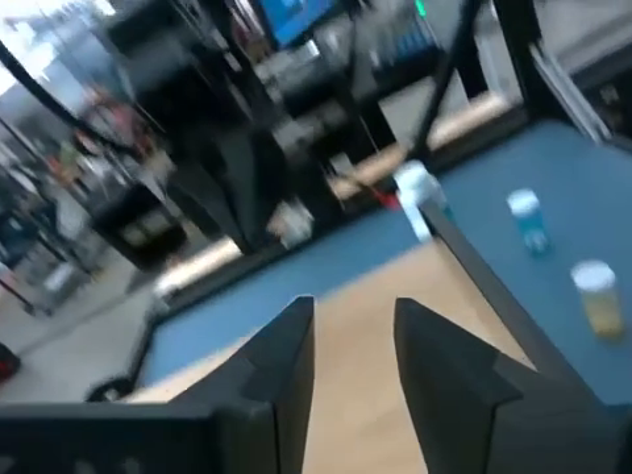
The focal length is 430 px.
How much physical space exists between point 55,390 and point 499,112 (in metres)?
2.956

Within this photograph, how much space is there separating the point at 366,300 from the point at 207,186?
12.9 cm

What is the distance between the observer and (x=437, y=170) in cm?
65.3

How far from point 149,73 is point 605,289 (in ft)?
1.119

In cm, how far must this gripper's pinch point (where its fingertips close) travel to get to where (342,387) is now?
14.7

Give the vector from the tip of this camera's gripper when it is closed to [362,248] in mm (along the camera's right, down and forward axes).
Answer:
(57, -4, 505)

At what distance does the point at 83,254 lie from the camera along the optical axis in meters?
3.875

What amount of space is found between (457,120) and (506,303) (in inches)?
23.40

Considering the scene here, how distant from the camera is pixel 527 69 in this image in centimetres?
58.7

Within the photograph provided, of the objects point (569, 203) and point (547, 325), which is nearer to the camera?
point (547, 325)

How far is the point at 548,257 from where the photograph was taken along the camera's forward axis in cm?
42.9

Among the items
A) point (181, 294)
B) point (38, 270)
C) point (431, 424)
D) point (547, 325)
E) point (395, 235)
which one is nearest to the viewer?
point (431, 424)

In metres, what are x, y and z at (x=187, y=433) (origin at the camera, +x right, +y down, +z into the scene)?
(-0.011, 0.016, 0.035)

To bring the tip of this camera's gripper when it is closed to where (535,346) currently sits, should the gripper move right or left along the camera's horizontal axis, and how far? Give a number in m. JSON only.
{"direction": "right", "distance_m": 0.079}

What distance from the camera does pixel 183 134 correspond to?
0.265m

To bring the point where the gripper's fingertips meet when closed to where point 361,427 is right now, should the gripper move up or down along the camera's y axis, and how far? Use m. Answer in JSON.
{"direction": "down", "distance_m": 0.076}

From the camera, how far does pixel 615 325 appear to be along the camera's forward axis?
32.8 centimetres

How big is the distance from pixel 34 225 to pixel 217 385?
4.330 meters

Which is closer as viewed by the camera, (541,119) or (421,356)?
(421,356)

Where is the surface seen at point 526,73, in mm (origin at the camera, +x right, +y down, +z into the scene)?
(293, -229, 592)

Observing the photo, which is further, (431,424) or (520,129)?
(520,129)

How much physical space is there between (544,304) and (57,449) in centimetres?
42.5

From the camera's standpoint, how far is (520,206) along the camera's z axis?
0.428 m

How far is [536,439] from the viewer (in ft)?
0.160

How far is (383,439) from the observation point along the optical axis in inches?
7.97

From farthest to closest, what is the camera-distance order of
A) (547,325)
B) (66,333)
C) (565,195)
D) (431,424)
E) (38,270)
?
(38,270), (66,333), (565,195), (547,325), (431,424)

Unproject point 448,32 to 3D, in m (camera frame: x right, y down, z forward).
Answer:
(0.291, -0.451, 0.936)
